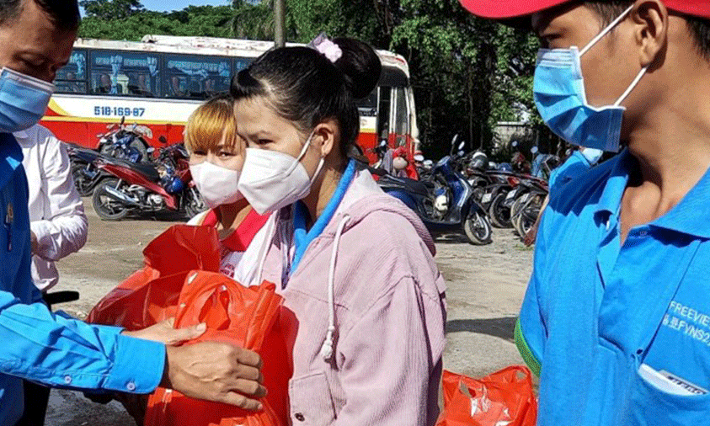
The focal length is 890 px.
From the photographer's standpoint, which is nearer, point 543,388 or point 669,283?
point 669,283

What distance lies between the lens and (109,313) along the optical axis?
2098 millimetres

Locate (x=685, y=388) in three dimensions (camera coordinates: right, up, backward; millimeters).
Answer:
(393, -210, -1076)

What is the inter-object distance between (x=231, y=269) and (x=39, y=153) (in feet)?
4.58

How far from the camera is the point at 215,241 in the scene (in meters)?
2.20

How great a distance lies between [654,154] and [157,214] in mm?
12026

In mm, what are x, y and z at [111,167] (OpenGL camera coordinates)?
(-3292, 609, -11885)

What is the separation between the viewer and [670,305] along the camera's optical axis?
1.11 meters

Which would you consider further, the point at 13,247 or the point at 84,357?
the point at 13,247

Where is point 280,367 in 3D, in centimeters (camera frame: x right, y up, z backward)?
(-15, -31, -175)

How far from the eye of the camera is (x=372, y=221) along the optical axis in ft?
5.52

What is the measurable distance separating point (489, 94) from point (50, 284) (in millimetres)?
19744

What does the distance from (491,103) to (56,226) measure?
1973 centimetres

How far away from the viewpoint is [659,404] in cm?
109

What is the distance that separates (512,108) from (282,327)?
67.8 ft

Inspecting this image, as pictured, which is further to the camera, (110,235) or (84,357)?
(110,235)

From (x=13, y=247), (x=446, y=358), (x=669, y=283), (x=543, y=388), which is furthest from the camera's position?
(x=446, y=358)

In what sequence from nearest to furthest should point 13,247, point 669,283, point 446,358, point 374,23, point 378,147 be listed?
point 669,283 < point 13,247 < point 446,358 < point 378,147 < point 374,23

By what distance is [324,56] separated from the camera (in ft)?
6.37

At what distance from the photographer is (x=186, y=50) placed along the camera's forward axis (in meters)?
16.5

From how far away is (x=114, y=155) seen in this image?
46.0 feet

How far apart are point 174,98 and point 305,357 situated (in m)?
15.3

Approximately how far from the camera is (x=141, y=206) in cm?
1204
